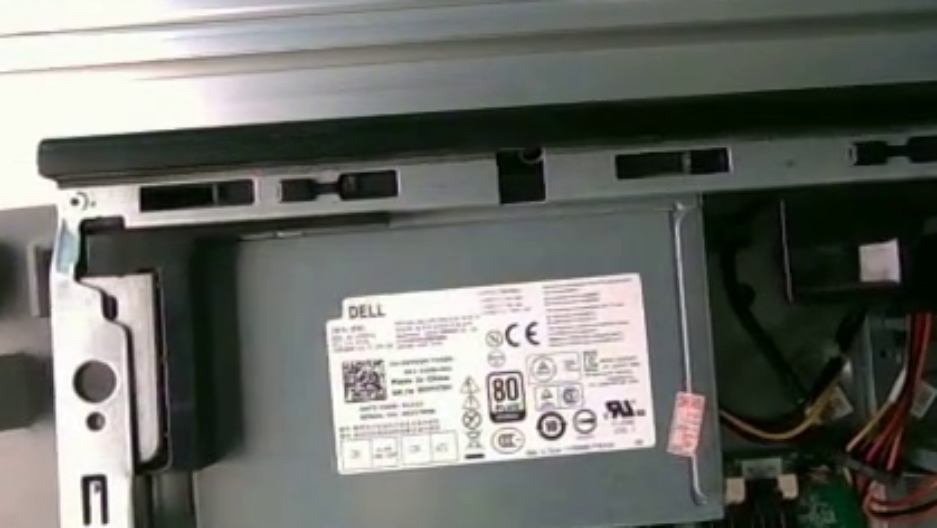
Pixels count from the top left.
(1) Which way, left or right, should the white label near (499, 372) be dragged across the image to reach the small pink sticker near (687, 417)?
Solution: right
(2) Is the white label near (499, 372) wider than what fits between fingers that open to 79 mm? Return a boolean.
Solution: False
